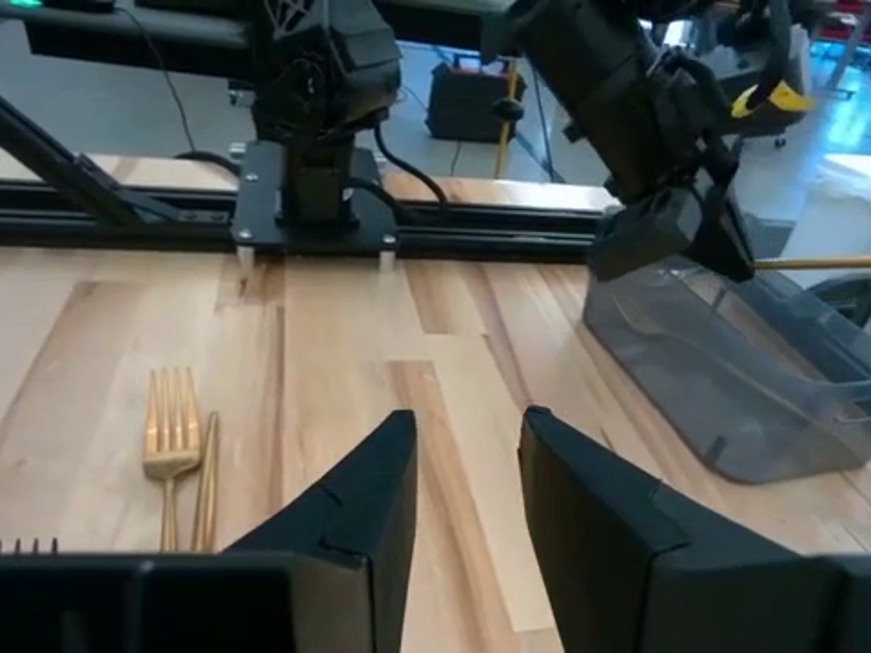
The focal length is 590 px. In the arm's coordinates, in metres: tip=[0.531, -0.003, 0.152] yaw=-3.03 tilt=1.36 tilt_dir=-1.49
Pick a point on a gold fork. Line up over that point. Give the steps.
Gold fork: at (169, 421)
Going straight down, the gripper lands: below the picture
Offset right in the picture ≈ -0.119 m
Offset up in the picture ≈ 0.143 m
Picture right, in the arm's axes = (cos(yaw), sin(yaw)) = (cos(-3.03), sin(-3.03)) = (-0.994, -0.111)
Picture up, in the arm's axes = (-sin(yaw), cos(yaw)) = (0.111, -0.994)
Move = offset right × picture right + offset up × picture up = -0.119 × (-0.994, -0.111) + 0.143 × (0.111, -0.994) = (0.134, -0.129) m
Target = tip + move = (0.531, -0.003) + (0.134, -0.129) = (0.665, -0.132) m
Length of the move = √(0.134² + (-0.129)²) = 0.186 m
Lined up to begin with (within 0.02 m)? 0.186 ≥ 0.02, so no
